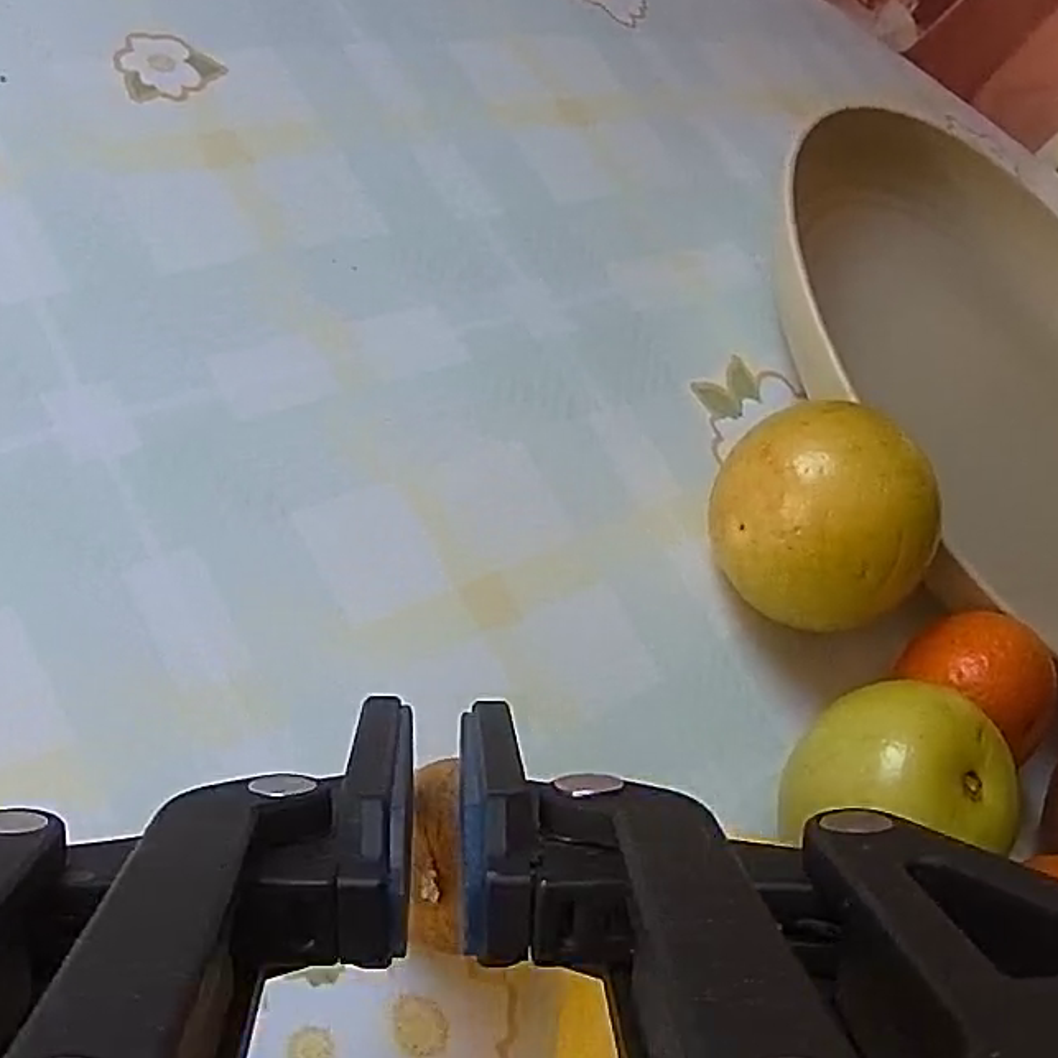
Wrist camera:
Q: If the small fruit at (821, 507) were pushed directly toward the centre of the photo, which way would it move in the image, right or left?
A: left
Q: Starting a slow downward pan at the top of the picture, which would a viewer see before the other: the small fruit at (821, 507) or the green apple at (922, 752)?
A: the small fruit
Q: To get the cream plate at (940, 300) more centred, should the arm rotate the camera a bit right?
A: yes
